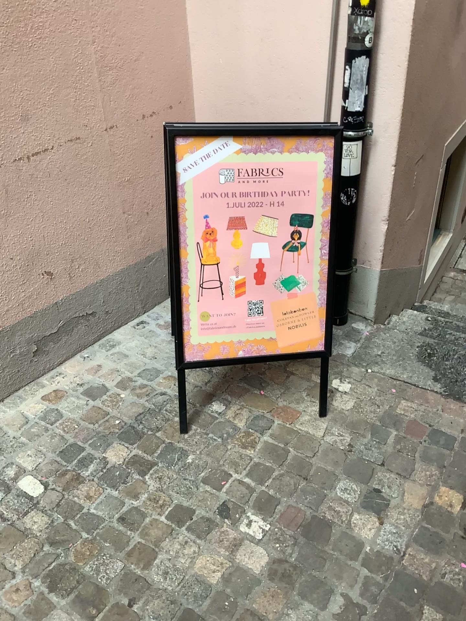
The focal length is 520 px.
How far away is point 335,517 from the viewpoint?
5.67ft

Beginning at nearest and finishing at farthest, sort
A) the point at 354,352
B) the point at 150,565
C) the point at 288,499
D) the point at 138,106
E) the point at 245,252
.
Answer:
the point at 150,565
the point at 288,499
the point at 245,252
the point at 138,106
the point at 354,352

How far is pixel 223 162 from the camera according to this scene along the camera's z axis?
1835 mm

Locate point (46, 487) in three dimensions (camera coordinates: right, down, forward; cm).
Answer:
(-64, 64, 179)

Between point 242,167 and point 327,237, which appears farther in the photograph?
point 327,237

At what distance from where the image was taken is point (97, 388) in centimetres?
226

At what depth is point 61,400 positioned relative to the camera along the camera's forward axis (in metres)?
2.19

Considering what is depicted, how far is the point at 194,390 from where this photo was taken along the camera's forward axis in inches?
89.1

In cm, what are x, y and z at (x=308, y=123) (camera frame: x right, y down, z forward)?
(28, -66, 190)

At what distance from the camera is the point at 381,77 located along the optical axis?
211 cm

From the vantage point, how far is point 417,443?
2039 mm

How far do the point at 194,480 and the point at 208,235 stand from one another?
88 centimetres

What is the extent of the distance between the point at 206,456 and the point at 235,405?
32 cm

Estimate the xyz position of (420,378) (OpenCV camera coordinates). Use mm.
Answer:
(877, 348, 2410)

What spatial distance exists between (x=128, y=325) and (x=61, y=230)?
701 millimetres

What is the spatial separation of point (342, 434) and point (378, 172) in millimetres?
1163

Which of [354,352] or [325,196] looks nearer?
[325,196]

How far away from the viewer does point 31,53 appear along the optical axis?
184 cm

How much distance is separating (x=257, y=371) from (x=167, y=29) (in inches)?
63.9

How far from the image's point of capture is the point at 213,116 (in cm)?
264

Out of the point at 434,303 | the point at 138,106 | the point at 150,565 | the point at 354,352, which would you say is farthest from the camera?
the point at 434,303

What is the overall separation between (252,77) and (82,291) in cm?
127

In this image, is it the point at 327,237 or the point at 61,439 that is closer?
the point at 61,439
